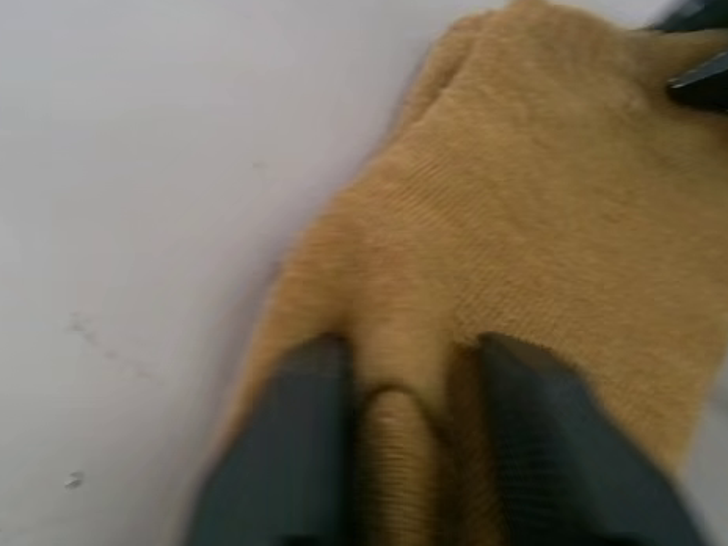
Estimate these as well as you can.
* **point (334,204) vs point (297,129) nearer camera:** point (334,204)
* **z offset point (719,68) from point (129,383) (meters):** 0.050
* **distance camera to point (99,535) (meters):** 0.080
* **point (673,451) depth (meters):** 0.098
